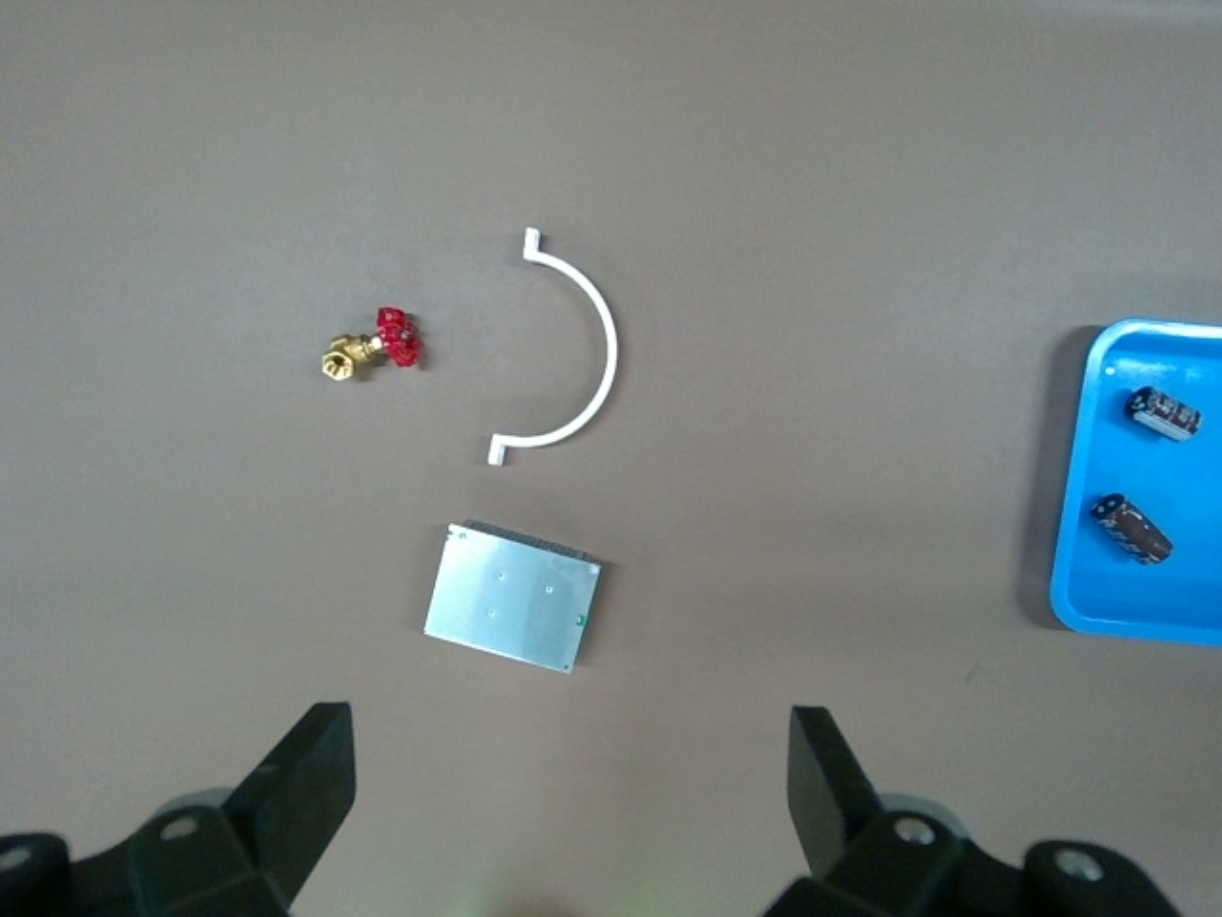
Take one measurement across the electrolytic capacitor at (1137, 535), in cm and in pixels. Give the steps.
Real size: about 6.9 cm
Edge pixels: (1101, 499), (1163, 561)
Apparent size = sqrt((1163 - 1101)^2 + (561 - 499)^2) = 88 px
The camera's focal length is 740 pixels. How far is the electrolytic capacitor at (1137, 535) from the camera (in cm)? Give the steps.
Distance from the camera = focal length * real size / apparent size = 740 * 6.9 / 88 = 58.0 cm
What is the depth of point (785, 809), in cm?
67.5
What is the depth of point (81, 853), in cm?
69.1
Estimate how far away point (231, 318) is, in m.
0.636
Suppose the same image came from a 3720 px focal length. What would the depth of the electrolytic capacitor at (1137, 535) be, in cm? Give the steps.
Distance from the camera = focal length * real size / apparent size = 3720 * 6.9 / 88 = 291.7 cm
